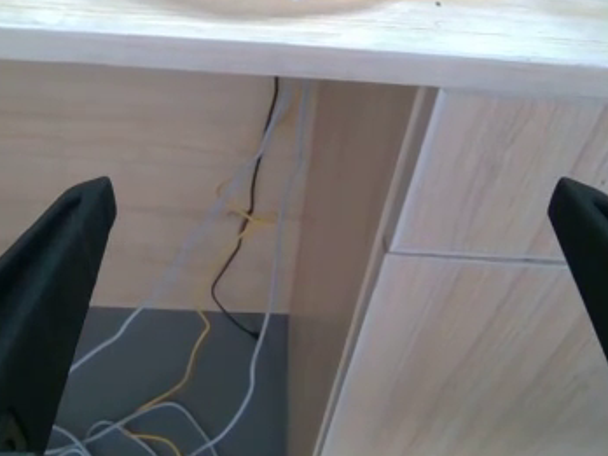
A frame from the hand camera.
Query: Find the distance between the spot at (346, 385) and the spot at (392, 161). I need it in inches. Answer in JSON.
Result: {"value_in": 10}
Query: hey which is further back, the spot at (392, 369) or the spot at (392, 161)
Answer in JSON.
Result: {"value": "spot at (392, 369)"}
Query: Let me know whether the spot at (346, 385) is farther from the camera than 10 inches. Answer in JSON.
Result: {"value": true}
Query: What depth does the camera see the spot at (538, 42) at? I need it in inches. Answer in JSON.
Result: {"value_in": 12}
